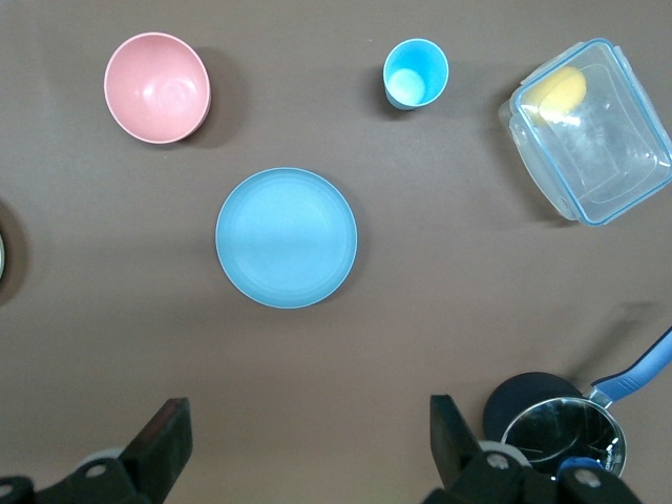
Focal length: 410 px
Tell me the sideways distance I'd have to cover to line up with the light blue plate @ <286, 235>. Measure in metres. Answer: left by 0.062
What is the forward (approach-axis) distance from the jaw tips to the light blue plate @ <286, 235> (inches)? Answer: 17.2
